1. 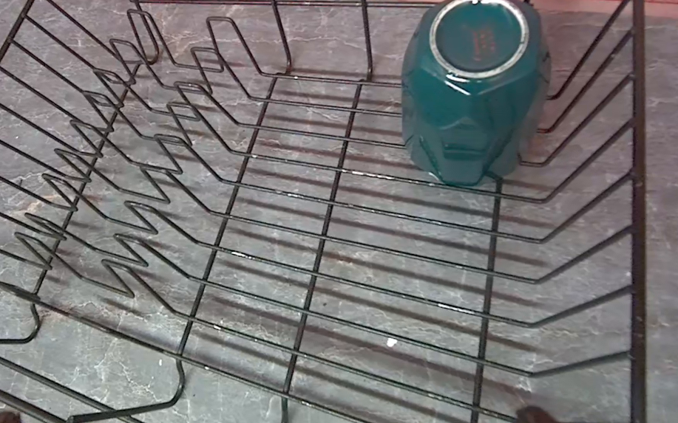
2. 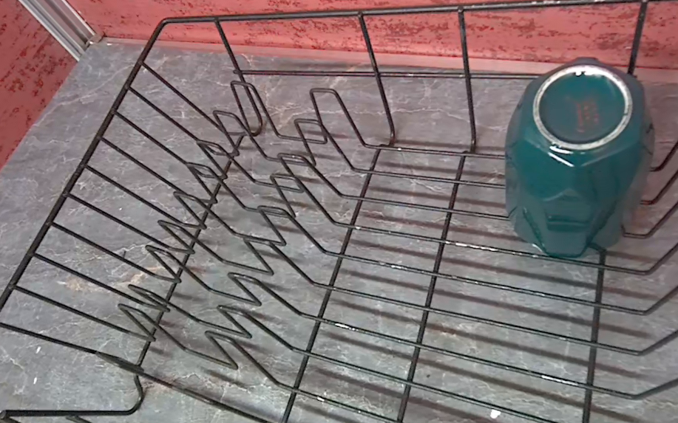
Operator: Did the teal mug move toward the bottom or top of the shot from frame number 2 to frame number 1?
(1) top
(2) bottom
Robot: (1) top
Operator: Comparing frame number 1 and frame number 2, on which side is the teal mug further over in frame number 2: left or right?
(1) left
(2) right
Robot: (2) right
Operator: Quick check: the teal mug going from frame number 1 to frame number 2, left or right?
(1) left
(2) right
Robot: (2) right
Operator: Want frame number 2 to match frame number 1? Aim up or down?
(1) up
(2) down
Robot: (2) down
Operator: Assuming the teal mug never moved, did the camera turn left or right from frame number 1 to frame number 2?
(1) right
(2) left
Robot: (2) left
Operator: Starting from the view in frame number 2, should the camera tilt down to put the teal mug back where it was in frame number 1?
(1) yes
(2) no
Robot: (1) yes
